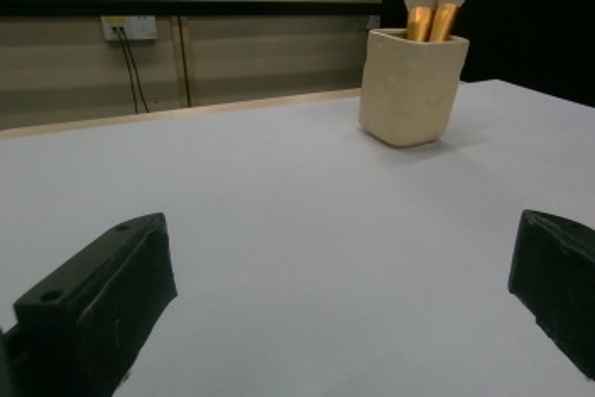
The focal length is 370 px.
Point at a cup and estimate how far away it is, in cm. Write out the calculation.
Position in the image: (414, 87)
Opposite edges: (404, 145), (417, 43)
Apparent size = sqrt((417 - 404)^2 + (145 - 43)^2) = 103 px
Real size: about 10.0 cm
Depth = focal length * real size / apparent size = 370 * 10.0 / 103 = 35.9 cm
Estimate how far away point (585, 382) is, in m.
0.18
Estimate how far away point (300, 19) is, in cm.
158.7
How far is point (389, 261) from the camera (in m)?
0.25
